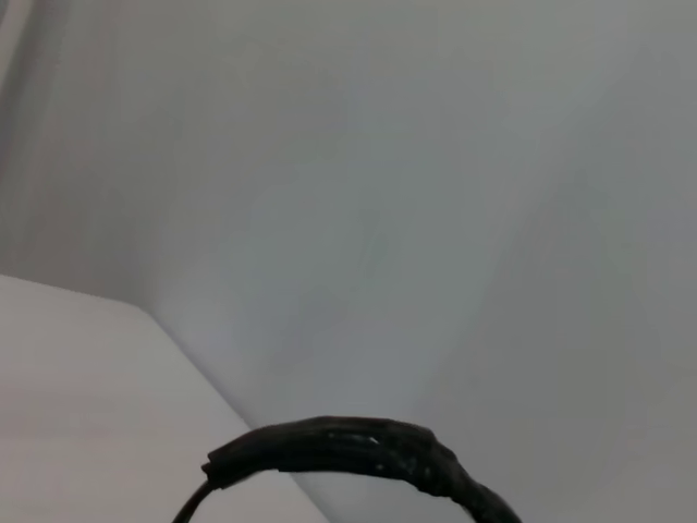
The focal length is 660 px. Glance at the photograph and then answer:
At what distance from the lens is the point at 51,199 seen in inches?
42.73

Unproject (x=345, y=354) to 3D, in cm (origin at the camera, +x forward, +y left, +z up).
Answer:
(58.0, 0.9, -8.1)

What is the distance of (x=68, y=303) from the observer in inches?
28.51

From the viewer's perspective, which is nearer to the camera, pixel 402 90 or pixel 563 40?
pixel 563 40

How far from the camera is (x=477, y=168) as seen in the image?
525 millimetres

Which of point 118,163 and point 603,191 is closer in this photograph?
point 603,191

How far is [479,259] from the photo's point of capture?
50.6 cm

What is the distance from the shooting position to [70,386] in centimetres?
54.8

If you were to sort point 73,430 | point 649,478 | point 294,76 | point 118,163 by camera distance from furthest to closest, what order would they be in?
point 118,163 > point 294,76 > point 73,430 > point 649,478

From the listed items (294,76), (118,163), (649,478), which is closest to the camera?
(649,478)

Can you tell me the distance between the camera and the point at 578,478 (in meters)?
0.423

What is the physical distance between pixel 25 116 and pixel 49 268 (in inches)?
14.78

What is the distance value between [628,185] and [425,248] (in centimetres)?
16.6

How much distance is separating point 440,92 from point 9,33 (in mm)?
1014

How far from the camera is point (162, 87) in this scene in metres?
0.897

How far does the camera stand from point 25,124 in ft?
4.058

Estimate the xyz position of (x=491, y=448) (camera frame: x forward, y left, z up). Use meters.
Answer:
(0.467, -0.096, -0.131)

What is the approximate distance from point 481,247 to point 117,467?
1.016 feet

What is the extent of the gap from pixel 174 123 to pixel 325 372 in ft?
1.436

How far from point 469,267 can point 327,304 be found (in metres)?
0.154

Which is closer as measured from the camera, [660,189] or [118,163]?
[660,189]

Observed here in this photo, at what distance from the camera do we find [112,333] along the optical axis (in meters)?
0.694

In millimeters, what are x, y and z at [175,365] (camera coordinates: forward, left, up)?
(692, 188, -107)
